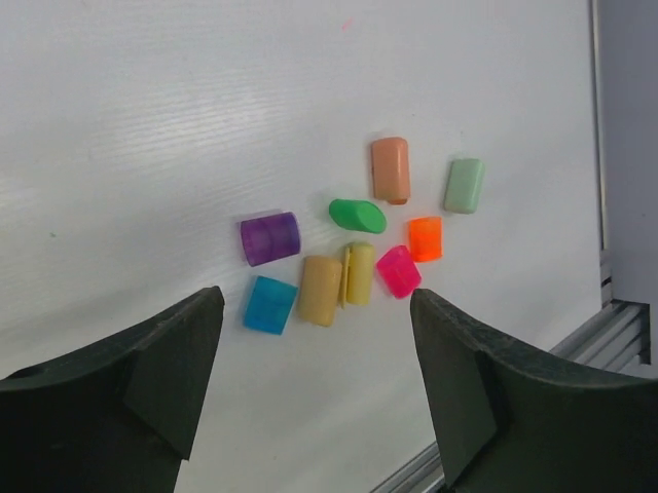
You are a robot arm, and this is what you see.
fingertip-to-blue cap at pixel 272,297 lateral offset: left by 2.7 cm
tool tip to the blue cap at pixel 272,297 along axis: 4.2 cm
gap fingertips the purple cap at pixel 270,236: 7.7 cm
